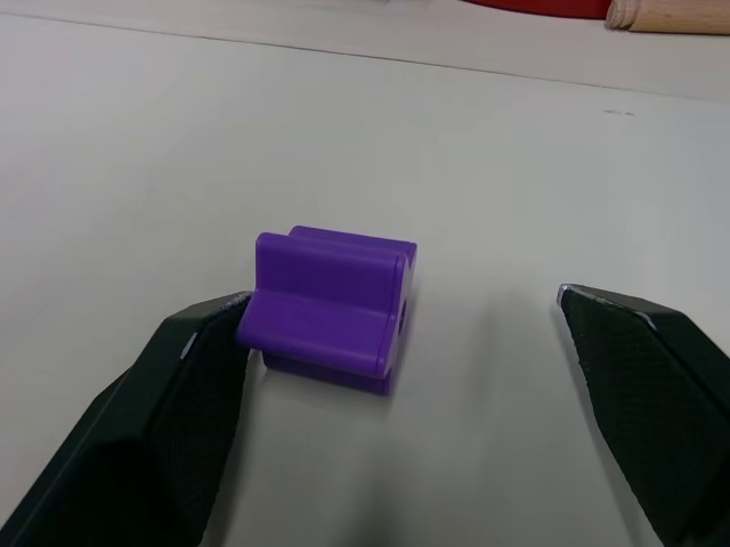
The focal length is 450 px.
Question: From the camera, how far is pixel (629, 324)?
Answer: About 7.4 centimetres.

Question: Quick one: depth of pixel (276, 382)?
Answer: About 10.0 centimetres.

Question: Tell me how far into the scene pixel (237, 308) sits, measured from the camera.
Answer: About 8.8 centimetres.

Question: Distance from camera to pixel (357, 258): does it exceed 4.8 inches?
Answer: No.

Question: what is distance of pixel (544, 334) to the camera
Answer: About 10.5 centimetres.

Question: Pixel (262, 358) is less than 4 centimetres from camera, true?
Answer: No.

